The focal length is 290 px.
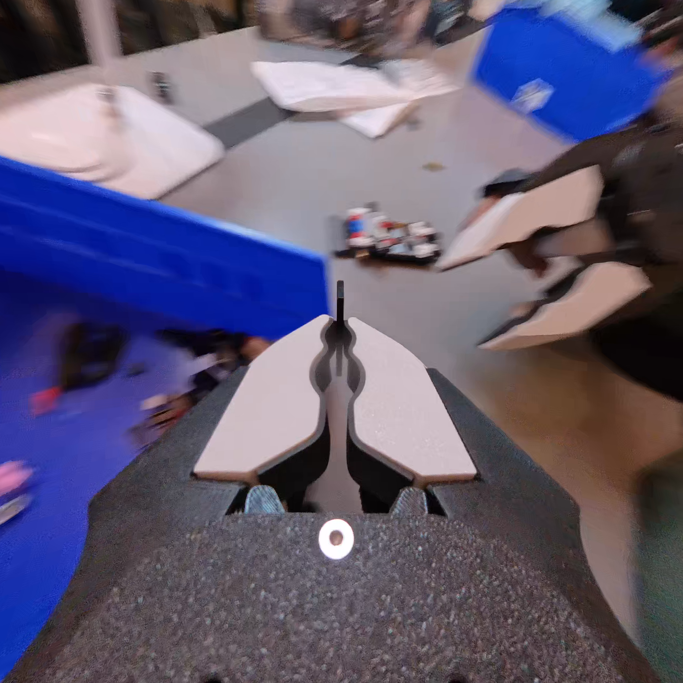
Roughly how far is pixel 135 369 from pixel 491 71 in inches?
29.99

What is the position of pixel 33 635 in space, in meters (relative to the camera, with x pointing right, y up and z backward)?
(-0.155, -0.148, -0.144)

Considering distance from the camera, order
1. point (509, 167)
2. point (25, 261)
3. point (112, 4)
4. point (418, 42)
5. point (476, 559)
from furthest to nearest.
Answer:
point (112, 4) → point (418, 42) → point (509, 167) → point (25, 261) → point (476, 559)

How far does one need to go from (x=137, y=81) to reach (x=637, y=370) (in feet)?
2.131

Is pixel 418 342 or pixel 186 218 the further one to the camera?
pixel 418 342

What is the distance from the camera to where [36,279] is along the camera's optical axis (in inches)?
8.60

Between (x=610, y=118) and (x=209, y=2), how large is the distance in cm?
273.2

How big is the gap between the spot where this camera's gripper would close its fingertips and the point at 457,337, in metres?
0.179

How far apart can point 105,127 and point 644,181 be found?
0.446 m

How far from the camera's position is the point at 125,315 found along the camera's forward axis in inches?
8.70

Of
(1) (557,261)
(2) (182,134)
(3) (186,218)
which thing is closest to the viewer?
(3) (186,218)

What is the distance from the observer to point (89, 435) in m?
0.185

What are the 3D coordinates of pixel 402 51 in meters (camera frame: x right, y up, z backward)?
(0.109, 0.517, -0.511)

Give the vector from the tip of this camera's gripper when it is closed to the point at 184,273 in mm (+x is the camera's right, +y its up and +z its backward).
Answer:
(-99, 34, -39)

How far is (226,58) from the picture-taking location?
406 mm

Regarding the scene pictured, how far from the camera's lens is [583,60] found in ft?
1.490

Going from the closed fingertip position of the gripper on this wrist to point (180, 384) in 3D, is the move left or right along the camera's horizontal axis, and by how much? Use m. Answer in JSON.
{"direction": "left", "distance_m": 0.116}

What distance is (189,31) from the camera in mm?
1719

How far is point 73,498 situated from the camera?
0.558 ft

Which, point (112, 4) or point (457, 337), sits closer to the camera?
point (457, 337)

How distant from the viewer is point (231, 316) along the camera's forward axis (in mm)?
212

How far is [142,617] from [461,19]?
1115 millimetres

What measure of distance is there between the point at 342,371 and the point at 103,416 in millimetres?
168

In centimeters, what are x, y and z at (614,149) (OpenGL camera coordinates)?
(14.9, 10.4, -15.6)

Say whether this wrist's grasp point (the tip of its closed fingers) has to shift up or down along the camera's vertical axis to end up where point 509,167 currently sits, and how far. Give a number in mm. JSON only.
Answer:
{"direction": "up", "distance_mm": 259}

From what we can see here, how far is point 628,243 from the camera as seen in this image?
0.167m

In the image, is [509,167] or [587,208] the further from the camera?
[509,167]
